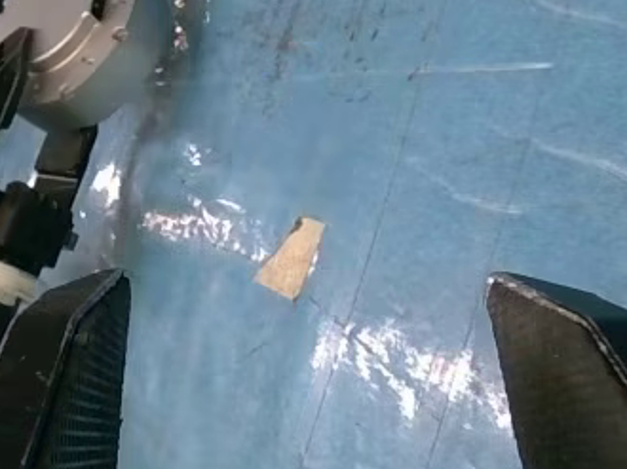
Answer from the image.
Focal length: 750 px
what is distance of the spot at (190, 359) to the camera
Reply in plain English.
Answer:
From the viewpoint of this photo, the spot at (190, 359) is 26.1cm away.
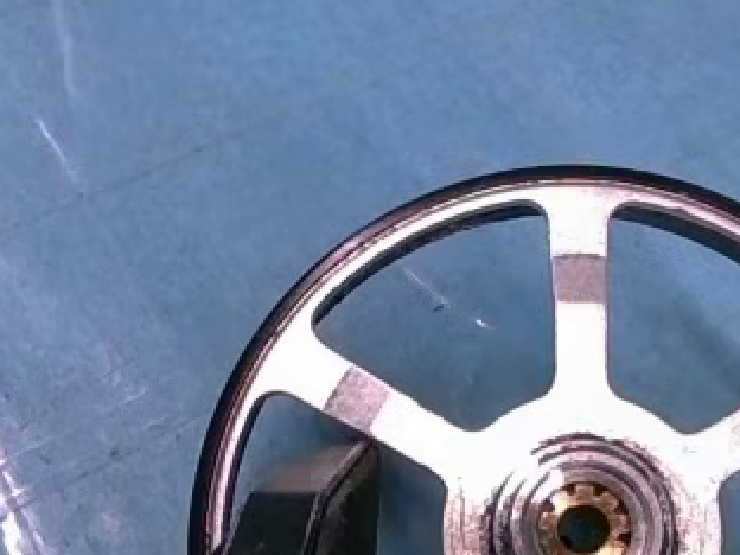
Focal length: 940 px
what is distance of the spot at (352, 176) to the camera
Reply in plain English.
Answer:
From the viewpoint of this photo, the spot at (352, 176) is 15.5cm away.
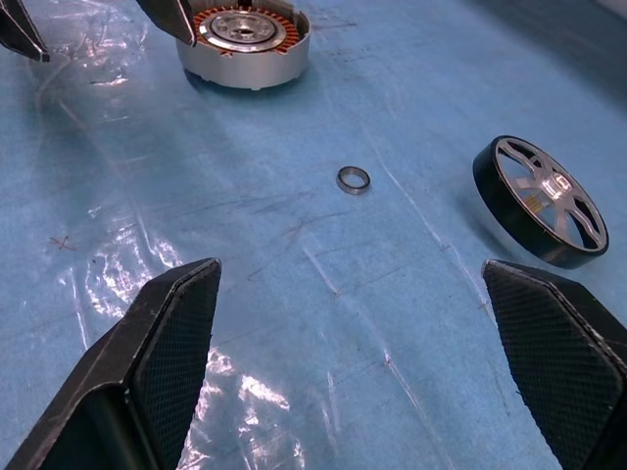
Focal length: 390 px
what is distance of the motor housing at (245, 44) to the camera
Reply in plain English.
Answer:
From the viewpoint of this photo, the motor housing at (245, 44) is 25.7cm away.
